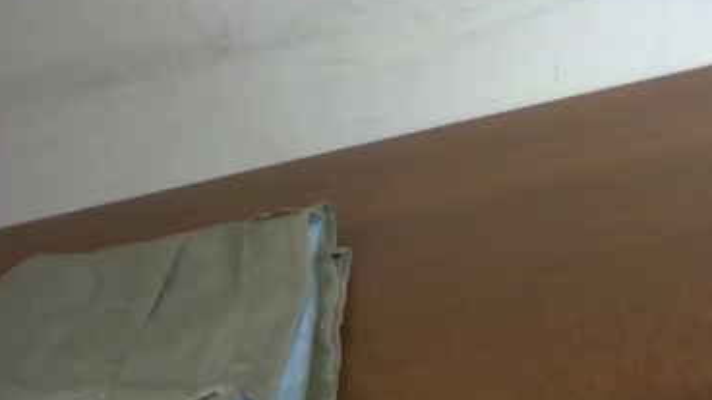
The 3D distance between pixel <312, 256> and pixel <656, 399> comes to 0.230 m.
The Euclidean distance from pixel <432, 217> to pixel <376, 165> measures 0.124 m.
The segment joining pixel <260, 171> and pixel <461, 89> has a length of 0.219 m.
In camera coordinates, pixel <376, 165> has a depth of 0.594 m.
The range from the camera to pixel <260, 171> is 0.653 m.
